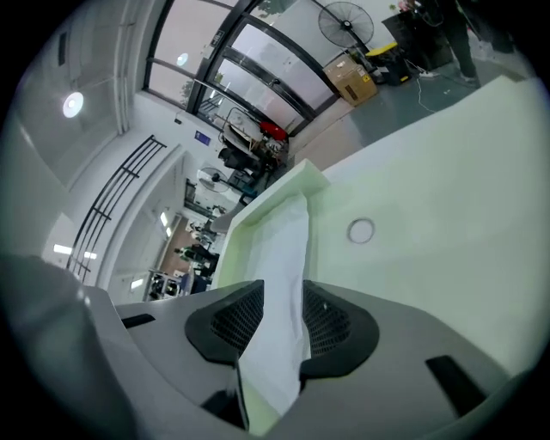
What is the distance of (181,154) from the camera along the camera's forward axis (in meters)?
2.984

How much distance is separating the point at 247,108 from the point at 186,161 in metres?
2.628

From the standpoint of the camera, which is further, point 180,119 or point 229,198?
point 229,198

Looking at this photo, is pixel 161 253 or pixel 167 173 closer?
pixel 167 173

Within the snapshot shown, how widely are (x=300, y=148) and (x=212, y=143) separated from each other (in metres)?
2.330

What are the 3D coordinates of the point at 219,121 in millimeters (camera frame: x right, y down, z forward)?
(-1565, -2483, 2681)

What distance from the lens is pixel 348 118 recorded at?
1476mm

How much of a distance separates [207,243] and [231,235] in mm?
5424

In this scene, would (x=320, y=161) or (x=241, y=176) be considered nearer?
(x=320, y=161)

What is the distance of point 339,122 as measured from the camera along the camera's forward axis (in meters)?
1.611

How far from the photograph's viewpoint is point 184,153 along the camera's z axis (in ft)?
10.145

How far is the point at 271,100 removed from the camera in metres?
2.167

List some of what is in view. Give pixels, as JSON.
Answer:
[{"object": "paper", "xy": [290, 231]}, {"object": "small ring", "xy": [361, 231]}]

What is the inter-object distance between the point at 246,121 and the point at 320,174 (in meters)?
3.022

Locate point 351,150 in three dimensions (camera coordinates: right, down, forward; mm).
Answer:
(766, -746, 1230)

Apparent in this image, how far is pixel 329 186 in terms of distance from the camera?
0.595ft

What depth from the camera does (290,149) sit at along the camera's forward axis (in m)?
2.587

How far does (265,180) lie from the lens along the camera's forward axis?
9.019 feet
